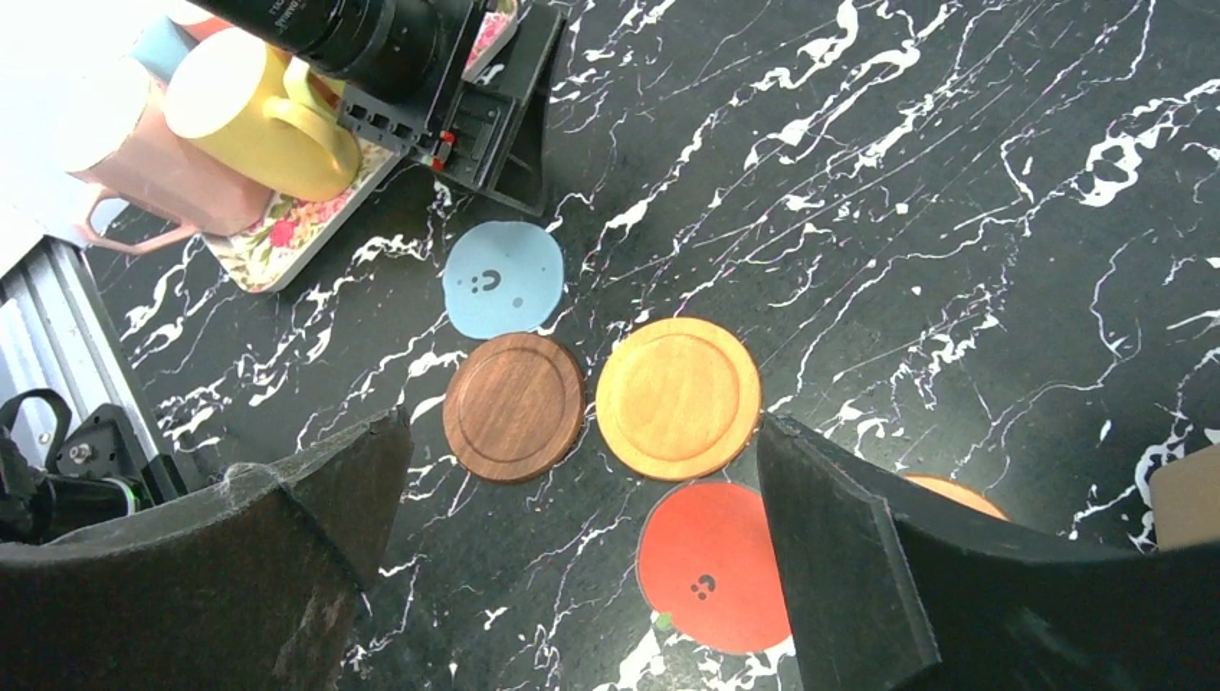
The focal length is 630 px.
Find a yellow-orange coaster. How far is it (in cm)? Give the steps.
Location: (679, 389)
Endpoints: (596, 399), (760, 399)
Span in the image = 760 - 596 = 164 px
Physical span ≈ 8.9 cm
Depth = focal length × physical span / span in the image = 630 × 8.9 / 164 = 34.2 cm
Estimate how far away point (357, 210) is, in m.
0.46
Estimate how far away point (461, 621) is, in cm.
34.1
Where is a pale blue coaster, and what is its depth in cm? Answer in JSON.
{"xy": [501, 279], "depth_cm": 40.2}
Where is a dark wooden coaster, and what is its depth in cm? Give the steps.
Location: (514, 396)
Endpoints: (514, 334), (514, 481)
Span in the image = 481 - 334 = 147 px
Physical span ≈ 8.7 cm
Depth = focal length × physical span / span in the image = 630 × 8.7 / 147 = 37.3 cm
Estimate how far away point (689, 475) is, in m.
0.32
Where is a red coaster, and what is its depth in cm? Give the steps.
Location: (705, 567)
Endpoints: (689, 486), (724, 651)
Span in the image = √((724 - 689)² + (651 - 486)²) = 169 px
Physical span ≈ 7.9 cm
Depth = focal length × physical span / span in the image = 630 × 7.9 / 169 = 29.4 cm
